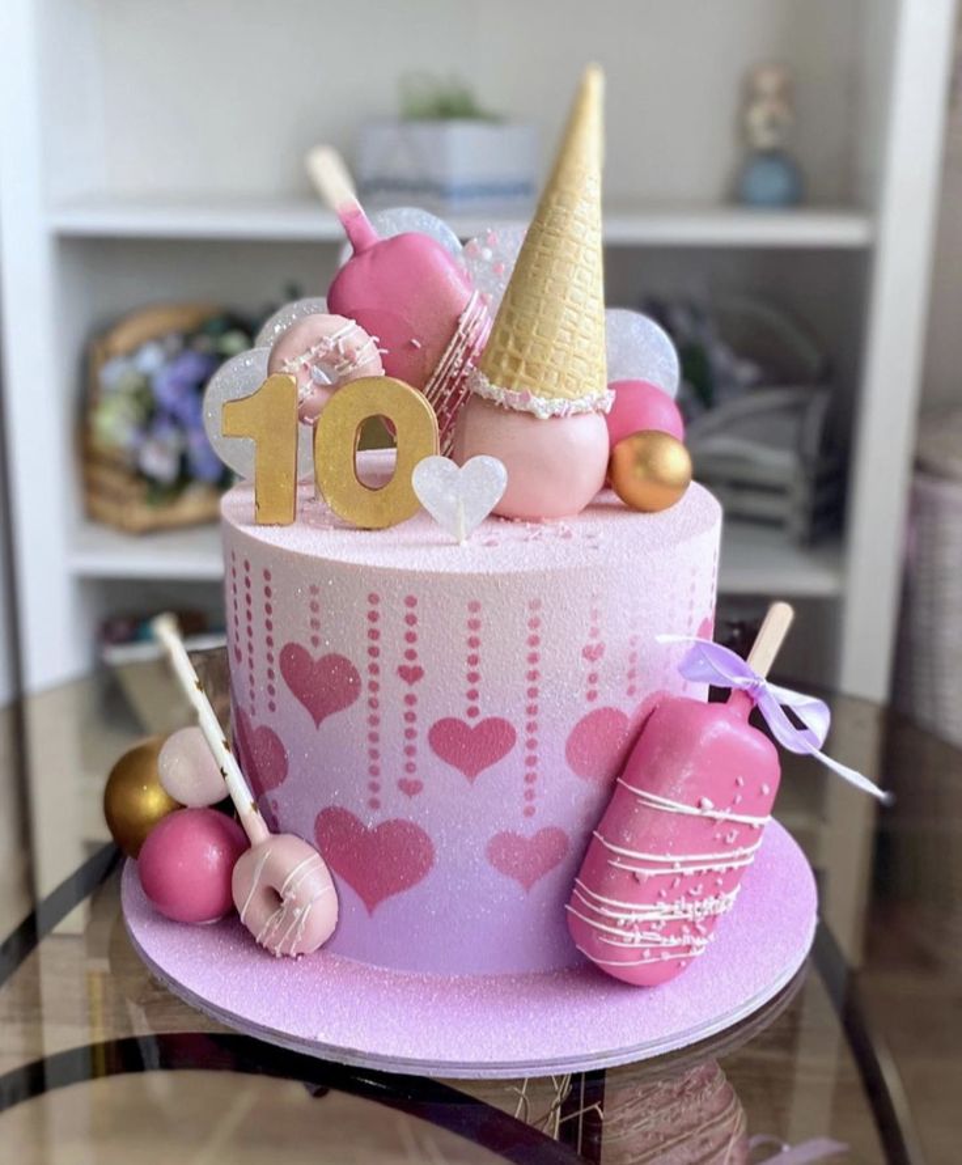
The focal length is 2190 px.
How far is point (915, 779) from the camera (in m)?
0.966
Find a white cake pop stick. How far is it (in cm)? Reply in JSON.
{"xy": [271, 860], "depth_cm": 71.5}
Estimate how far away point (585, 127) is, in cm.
67.2
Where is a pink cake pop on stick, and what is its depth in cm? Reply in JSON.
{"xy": [691, 816], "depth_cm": 69.4}
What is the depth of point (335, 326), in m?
0.724
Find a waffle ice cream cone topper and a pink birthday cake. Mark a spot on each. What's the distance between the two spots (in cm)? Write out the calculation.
Waffle ice cream cone topper: pixel (549, 340), depth ≈ 68.7 cm
Pink birthday cake: pixel (467, 626), depth ≈ 68.0 cm
Gap across the image ≈ 9.3 cm
Depth gap = 68.7 − 68.0 = 0.7 cm
Total distance = √(gap across the image² + depth gap²) = √(9.3² + 0.7²) = 9.3 cm
